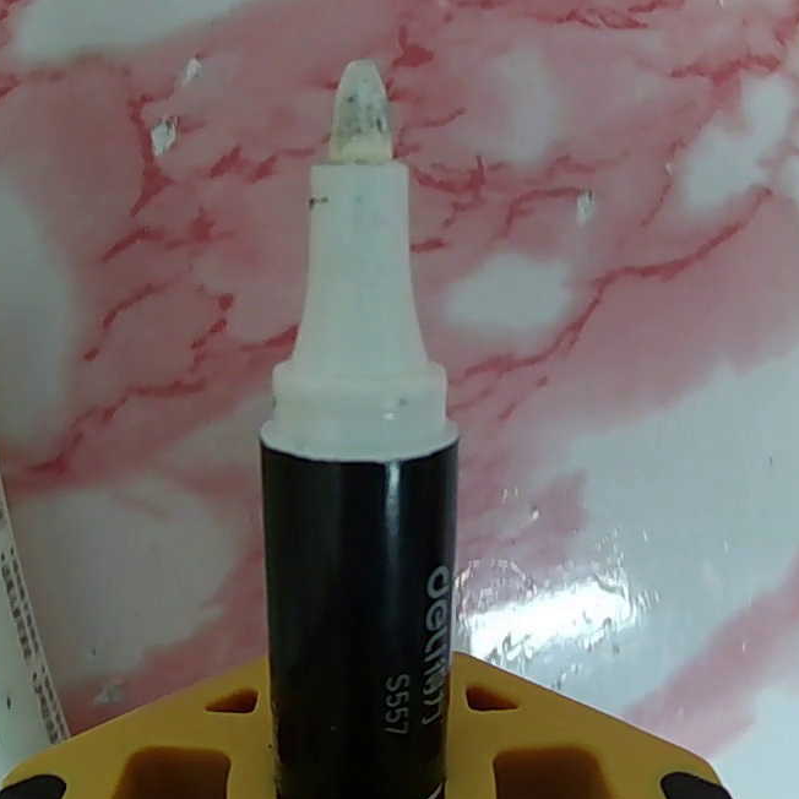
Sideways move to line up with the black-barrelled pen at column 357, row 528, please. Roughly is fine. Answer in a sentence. The arm's lateral step to align the jaws with the black-barrelled pen at column 357, row 528 is 4 millimetres right.
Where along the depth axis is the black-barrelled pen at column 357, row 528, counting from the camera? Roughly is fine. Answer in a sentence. The camera sees the black-barrelled pen at column 357, row 528 at a depth of 54 millimetres.
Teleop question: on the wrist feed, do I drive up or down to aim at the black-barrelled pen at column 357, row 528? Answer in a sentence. Seen from the hand camera, aiming at the black-barrelled pen at column 357, row 528 calls for a shift up.
